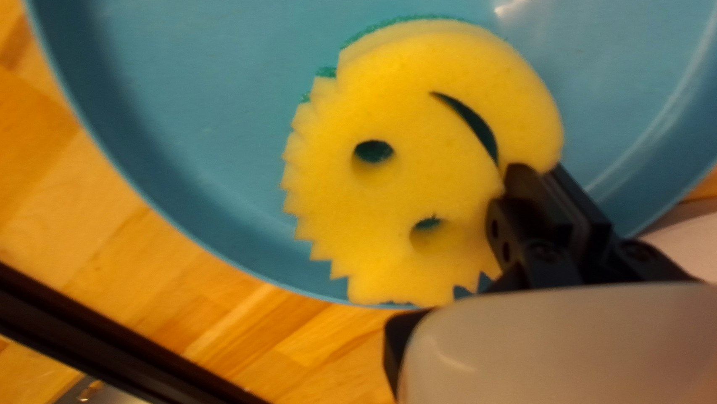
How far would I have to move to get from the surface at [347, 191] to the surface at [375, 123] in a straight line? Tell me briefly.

About 1.0 inches.

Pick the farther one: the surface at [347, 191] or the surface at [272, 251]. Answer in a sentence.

That's the surface at [272, 251].

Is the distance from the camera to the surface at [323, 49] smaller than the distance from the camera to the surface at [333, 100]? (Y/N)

N

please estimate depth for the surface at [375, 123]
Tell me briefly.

About 5.7 inches.

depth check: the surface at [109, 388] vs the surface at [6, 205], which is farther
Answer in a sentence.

The surface at [109, 388] is farther.

